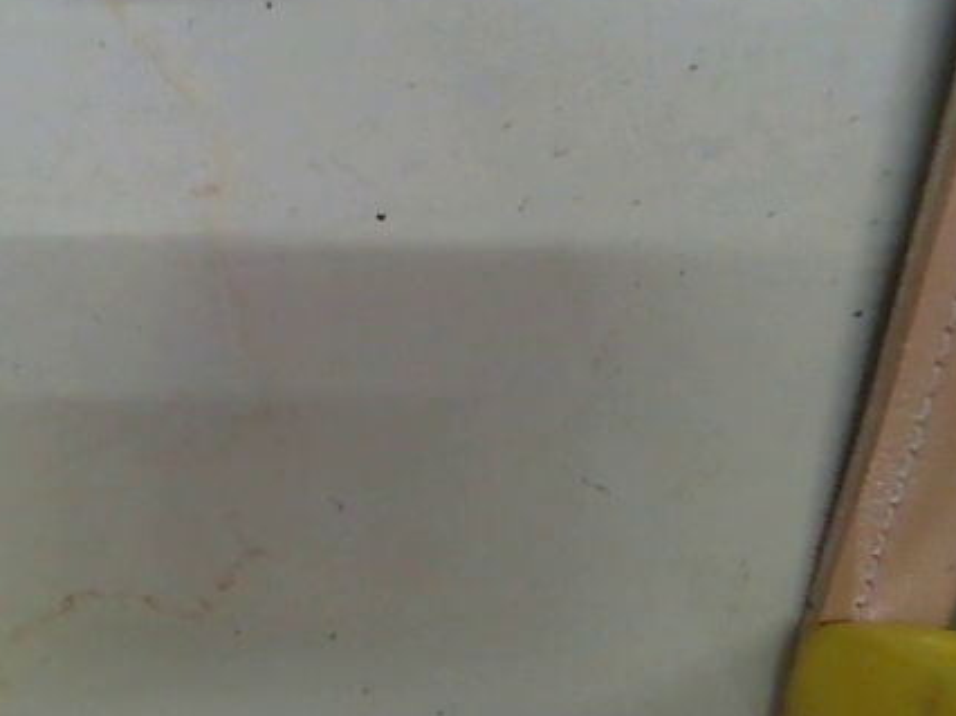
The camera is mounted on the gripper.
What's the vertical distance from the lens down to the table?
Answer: Approximately 65 mm
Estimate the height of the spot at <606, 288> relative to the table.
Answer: Approximately 0 mm
